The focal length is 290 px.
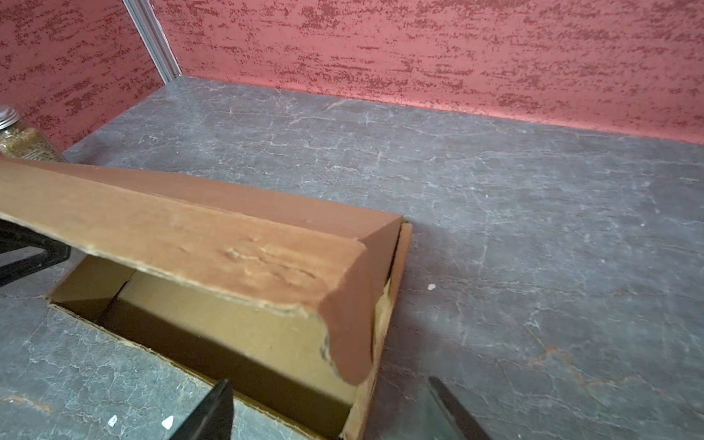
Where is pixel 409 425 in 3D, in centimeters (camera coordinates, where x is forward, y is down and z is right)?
(20.7, 13.6, 3.9)

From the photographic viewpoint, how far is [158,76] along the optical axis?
0.675 metres

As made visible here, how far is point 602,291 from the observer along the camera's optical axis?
0.265 meters

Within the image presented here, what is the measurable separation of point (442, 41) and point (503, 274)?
12.34 inches

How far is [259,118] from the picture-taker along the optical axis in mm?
497

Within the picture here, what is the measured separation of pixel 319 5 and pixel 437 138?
268 mm

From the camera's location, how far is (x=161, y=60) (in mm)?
657

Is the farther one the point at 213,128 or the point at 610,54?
the point at 213,128

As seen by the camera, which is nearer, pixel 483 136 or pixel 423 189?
pixel 423 189

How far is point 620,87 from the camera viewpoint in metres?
0.387

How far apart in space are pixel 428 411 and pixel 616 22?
445mm

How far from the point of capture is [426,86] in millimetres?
478

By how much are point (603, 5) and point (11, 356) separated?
0.692 metres

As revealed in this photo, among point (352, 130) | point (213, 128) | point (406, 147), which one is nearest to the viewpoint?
point (406, 147)

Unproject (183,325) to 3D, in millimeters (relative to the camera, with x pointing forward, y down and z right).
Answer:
(258, 93, -159)

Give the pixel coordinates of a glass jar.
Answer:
(18,138)

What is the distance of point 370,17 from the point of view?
441 mm

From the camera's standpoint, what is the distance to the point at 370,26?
1.476 ft
